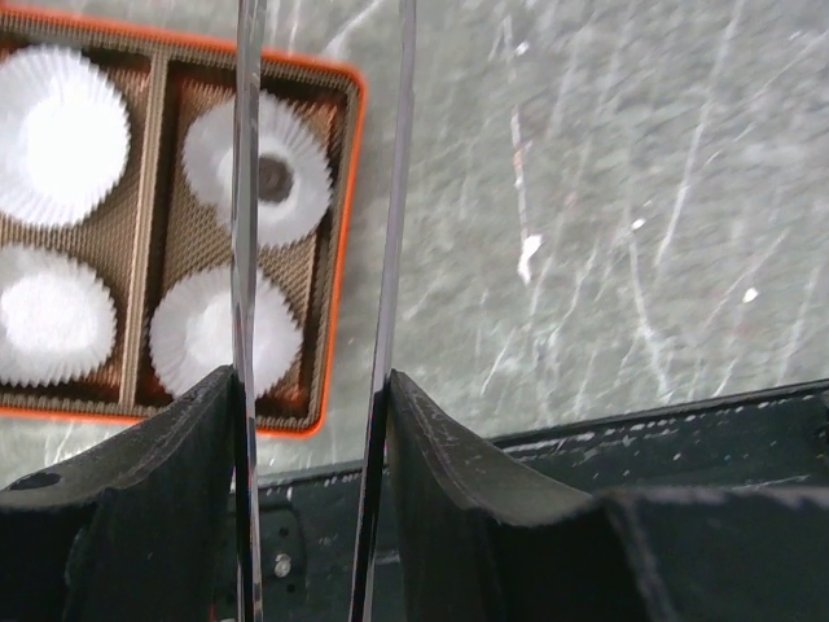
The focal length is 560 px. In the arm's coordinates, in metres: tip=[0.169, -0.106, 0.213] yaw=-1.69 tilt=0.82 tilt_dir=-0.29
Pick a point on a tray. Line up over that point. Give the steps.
Tray: pixel (153, 239)
Where the gripper would land: (272, 317)
Offset right in the picture ~ -0.065 m
Offset up in the picture ~ 0.044 m
Picture right, in the arm's axes = (cos(yaw), sin(yaw)) = (cos(-1.69), sin(-1.69)) = (-0.119, -0.993)
Picture up, in the arm's axes = (-sin(yaw), cos(yaw)) = (0.993, -0.119)
Move = offset right * picture right + offset up * picture up = -0.065 * (-0.119, -0.993) + 0.044 * (0.993, -0.119) = (0.051, 0.059) m
New position = tip + move = (0.169, -0.106) + (0.051, 0.059) = (0.220, -0.047) m
Distance to move = sqrt(0.051**2 + 0.059**2) = 0.078 m
Already lined up (within 0.02 m)? 0.078 >= 0.02, so no
